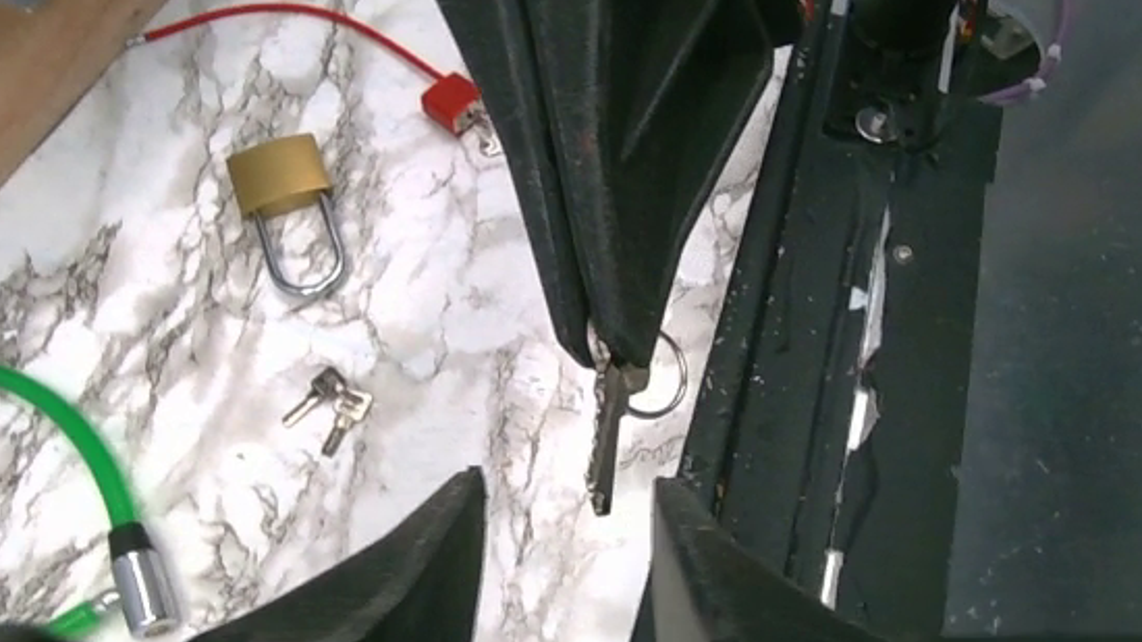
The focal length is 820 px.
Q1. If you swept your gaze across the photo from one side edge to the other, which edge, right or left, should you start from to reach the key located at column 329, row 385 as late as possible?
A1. Right

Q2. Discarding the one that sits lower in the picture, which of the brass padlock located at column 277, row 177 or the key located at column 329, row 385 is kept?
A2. The brass padlock

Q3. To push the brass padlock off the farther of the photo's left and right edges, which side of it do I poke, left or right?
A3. Left

